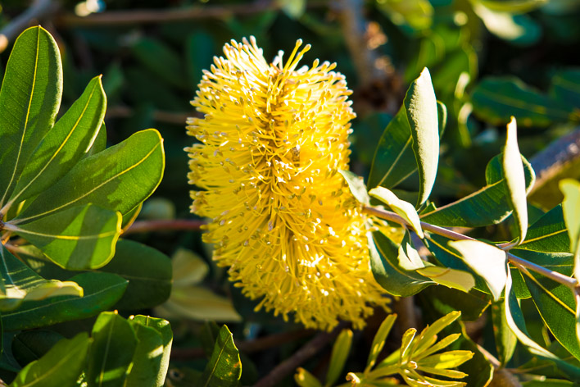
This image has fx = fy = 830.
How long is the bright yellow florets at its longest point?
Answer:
It comes to about 13.5 centimeters.
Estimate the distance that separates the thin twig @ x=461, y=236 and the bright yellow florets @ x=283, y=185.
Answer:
~8.2 centimeters
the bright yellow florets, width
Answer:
7.3 centimeters, roughly.
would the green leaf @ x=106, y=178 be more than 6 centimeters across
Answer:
no
